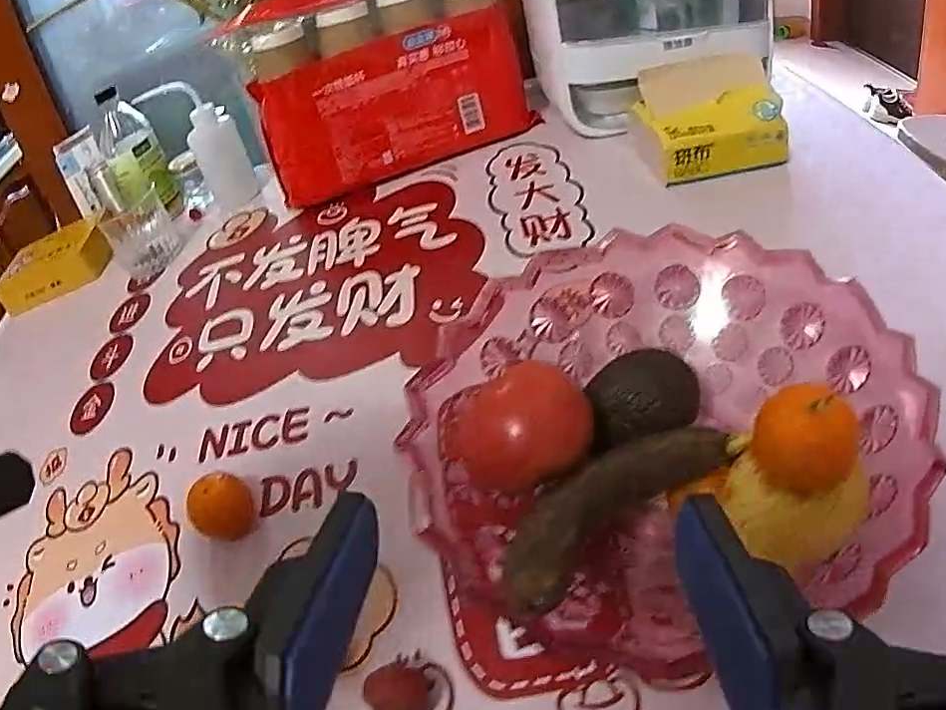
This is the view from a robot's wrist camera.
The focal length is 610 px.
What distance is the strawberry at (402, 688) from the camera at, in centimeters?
About 24.8 centimeters
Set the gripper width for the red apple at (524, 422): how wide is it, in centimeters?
About 6.7 centimeters
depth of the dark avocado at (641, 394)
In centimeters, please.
About 31.5 centimeters
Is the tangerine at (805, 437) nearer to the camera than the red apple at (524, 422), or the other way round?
The tangerine
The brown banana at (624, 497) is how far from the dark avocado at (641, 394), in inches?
About 2.6 inches
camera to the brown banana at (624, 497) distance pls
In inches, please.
About 10.5 inches
